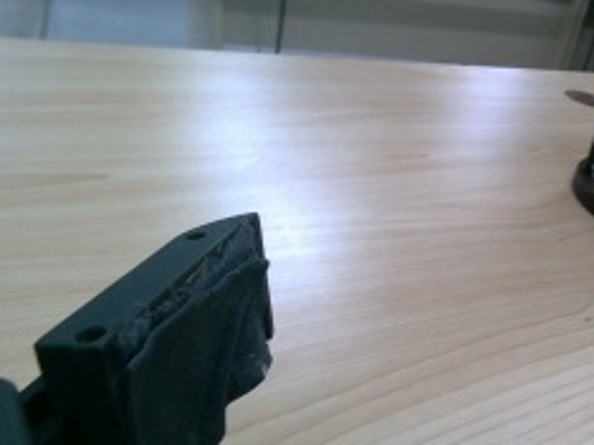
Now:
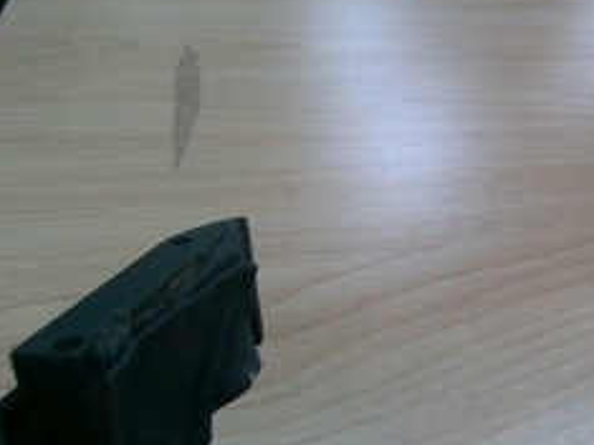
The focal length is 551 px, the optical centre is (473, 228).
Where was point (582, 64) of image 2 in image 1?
[407, 176]
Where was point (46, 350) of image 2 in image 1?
on the gripper
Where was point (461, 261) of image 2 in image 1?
[250, 412]
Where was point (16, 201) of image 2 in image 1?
out of view
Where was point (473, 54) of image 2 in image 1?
[296, 173]
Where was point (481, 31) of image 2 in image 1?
[307, 148]
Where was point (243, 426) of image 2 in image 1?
out of view
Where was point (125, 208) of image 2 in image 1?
out of view
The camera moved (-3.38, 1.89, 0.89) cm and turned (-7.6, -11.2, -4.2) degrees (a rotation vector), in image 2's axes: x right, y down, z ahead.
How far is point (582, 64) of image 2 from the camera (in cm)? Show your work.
Same point in image 1: (407, 176)
Lens distortion: small
Corrected for the turn = (407, 176) rotated by (7.6, 11.2, 4.2) degrees = (522, 100)
Shift in x = 522 - 582 = -60 px
Pixels from centre = 522 - 473 = 49 px
Depth = (focal length × move right - pixels from centre × move ahead) / shift = (551 × (-3.38) - 49 × 0.89) / (-60) = (-1862.38 - 43.61) / (-60) = -1905.99 / (-60) = 31.8 cm
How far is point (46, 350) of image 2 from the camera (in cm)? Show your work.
Same point in image 1: it moves with the camera, so can't triangulate
Depth by eye ≈ 5.3 cm
